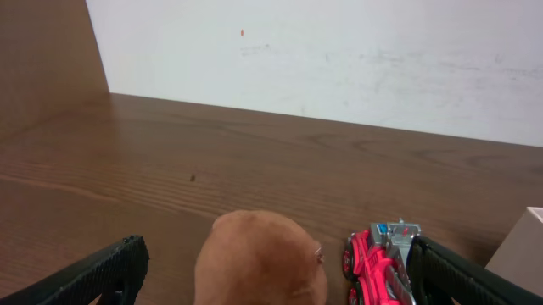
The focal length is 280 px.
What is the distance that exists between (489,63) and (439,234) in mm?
358

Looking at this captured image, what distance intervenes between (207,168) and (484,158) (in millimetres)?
490

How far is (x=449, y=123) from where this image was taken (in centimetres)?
55.7

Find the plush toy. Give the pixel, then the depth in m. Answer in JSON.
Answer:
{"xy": [258, 259], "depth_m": 0.198}

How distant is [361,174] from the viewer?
433 mm

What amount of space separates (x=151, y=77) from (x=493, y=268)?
697mm

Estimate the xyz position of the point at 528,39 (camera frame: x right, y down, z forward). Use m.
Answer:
(0.434, -0.194, 0.465)

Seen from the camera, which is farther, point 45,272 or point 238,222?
point 45,272

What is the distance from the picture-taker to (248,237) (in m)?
0.206

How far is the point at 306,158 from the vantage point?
0.467m

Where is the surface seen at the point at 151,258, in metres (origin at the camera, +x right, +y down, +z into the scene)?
(-0.127, 0.110, 0.285)

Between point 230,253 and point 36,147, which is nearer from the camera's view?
point 230,253

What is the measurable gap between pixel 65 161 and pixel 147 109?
220mm

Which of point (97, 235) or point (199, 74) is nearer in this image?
point (97, 235)

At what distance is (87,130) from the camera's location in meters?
0.520

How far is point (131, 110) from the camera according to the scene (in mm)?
606

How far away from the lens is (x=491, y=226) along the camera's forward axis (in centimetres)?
35.1

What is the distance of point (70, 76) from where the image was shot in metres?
0.587
